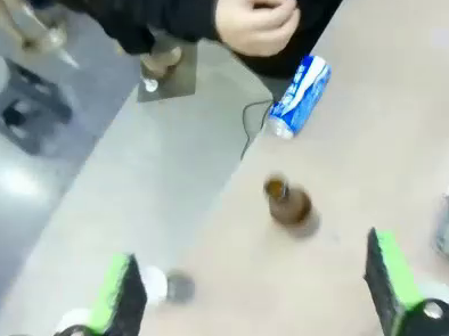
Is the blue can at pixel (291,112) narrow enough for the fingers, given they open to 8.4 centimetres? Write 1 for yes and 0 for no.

1

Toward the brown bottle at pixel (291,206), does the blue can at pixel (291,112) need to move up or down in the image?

down

